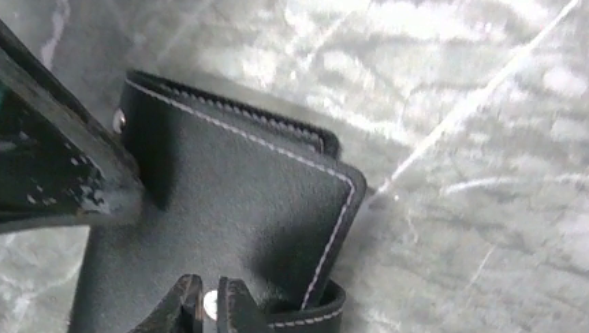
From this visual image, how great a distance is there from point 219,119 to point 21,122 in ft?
0.176

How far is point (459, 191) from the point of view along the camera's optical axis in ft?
0.544

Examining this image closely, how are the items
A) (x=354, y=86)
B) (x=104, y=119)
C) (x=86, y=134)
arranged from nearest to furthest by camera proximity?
(x=86, y=134) → (x=354, y=86) → (x=104, y=119)

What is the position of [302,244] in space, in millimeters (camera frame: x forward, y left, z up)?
(159, -2, -21)

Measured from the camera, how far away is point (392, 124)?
17.0cm

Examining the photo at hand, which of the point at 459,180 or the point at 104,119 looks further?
the point at 104,119

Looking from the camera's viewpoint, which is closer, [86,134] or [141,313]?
[86,134]

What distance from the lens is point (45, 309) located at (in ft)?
0.709

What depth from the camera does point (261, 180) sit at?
16.4 centimetres

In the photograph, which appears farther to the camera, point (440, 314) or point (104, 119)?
point (104, 119)

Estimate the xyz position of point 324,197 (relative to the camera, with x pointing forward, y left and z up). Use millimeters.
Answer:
(157, -7, -8)

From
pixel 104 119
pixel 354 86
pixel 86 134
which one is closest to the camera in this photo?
pixel 86 134

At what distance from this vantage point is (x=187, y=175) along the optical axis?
17.2 cm

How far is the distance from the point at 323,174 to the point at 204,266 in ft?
0.149

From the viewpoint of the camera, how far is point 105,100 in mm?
198

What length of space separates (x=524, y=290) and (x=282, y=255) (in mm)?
65

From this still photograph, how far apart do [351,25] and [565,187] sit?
0.231 ft

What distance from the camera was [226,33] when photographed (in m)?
0.183

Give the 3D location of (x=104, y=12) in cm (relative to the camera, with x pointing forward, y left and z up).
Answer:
(19.5, 6.3, 5.1)

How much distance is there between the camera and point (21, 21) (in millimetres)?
206

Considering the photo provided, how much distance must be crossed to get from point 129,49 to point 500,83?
113 mm

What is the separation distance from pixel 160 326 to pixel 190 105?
85 millimetres

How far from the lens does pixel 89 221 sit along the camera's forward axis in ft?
0.526
